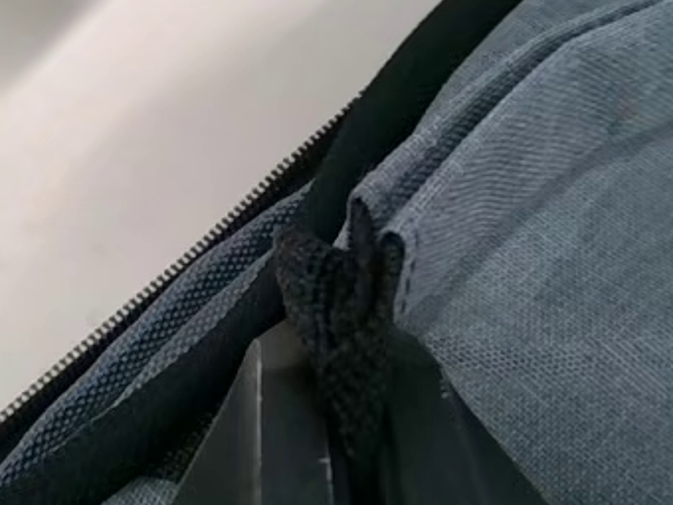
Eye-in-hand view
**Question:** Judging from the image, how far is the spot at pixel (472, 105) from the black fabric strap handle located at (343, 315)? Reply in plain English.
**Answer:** 4 cm

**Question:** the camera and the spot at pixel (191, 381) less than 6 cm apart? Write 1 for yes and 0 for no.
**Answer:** 0

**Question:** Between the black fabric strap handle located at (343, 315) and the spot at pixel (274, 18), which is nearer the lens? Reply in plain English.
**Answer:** Should be the black fabric strap handle located at (343, 315).

